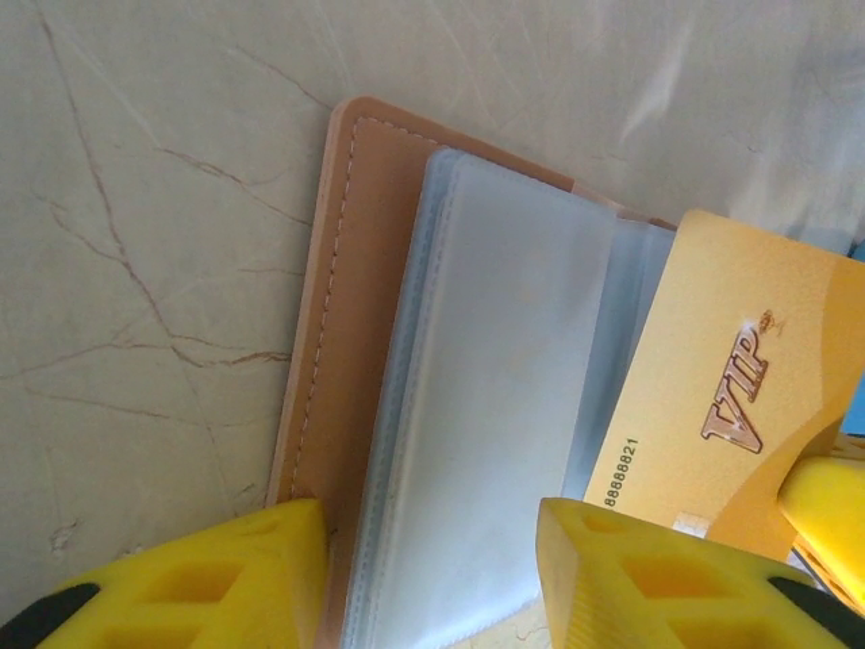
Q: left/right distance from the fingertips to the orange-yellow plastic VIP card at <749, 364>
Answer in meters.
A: right by 0.075m
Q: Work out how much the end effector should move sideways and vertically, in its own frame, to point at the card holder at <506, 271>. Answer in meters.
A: right by 0.014m, then up by 0.038m
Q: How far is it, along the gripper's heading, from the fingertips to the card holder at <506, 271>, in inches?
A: 1.0in
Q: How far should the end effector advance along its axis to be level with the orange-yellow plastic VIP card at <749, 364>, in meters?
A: 0.038m
